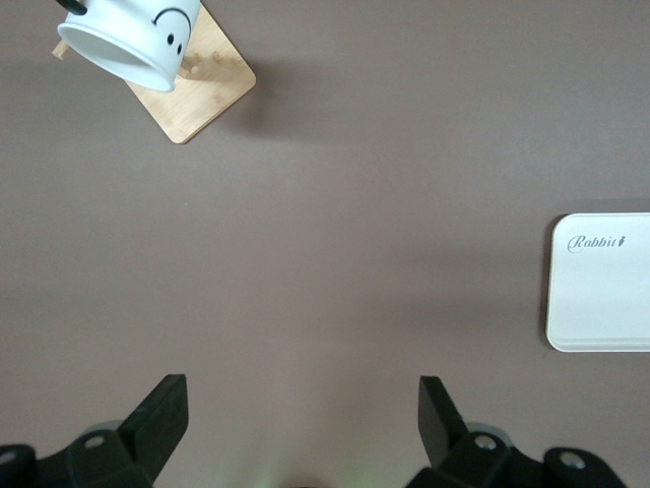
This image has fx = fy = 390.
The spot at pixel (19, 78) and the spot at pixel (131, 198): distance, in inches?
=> ~9.6 inches.
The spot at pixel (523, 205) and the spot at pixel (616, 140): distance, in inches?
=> ~6.5 inches.
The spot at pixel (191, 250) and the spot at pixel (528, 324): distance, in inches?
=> ~21.8 inches.
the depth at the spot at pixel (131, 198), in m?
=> ~0.620 meters.
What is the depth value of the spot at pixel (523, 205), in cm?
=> ~60.5 centimeters.
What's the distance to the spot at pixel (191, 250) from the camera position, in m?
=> ~0.629 meters.
